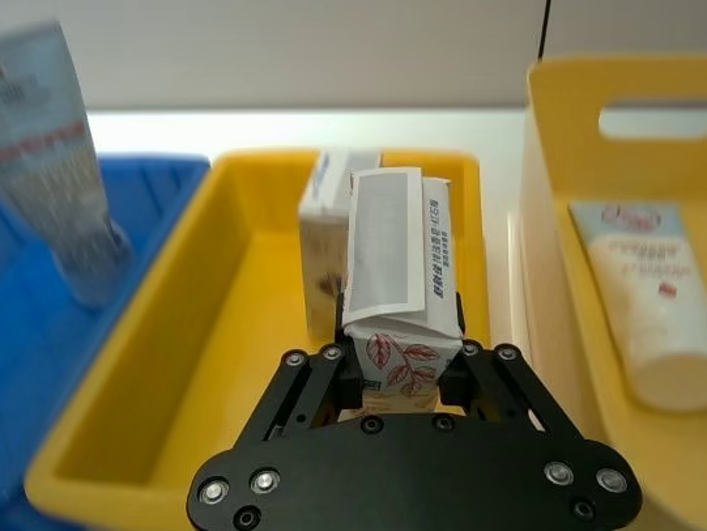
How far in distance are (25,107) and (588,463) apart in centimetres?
27.7

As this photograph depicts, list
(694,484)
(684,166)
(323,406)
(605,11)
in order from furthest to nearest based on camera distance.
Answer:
(605,11) → (684,166) → (694,484) → (323,406)

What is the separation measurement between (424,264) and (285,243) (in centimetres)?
22.3

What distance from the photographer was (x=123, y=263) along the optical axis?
1.025ft

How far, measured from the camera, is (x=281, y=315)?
0.324 m

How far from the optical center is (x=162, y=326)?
26.1cm

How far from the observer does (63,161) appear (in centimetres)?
26.6

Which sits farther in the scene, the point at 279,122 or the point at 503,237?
the point at 279,122

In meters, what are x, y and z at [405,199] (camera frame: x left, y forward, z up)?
(-0.018, 0.174, 0.023)

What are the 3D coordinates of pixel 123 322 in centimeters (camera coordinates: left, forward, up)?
(10.6, 24.1, -2.6)

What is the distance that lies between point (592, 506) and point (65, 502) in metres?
0.175

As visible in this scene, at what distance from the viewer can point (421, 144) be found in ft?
1.506

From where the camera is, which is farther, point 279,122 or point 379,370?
point 279,122

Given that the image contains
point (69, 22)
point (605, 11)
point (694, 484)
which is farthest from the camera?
point (69, 22)

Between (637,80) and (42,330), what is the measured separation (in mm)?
399

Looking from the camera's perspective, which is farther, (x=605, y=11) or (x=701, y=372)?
(x=605, y=11)

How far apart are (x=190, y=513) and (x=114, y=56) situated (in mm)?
504

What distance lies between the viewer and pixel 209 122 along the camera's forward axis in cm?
50.6

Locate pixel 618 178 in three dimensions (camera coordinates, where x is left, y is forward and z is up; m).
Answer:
(-0.187, 0.349, 0.061)

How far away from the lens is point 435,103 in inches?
19.25

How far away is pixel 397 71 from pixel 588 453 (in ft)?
1.379

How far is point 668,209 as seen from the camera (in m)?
0.336

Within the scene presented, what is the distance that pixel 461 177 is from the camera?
1.050 ft
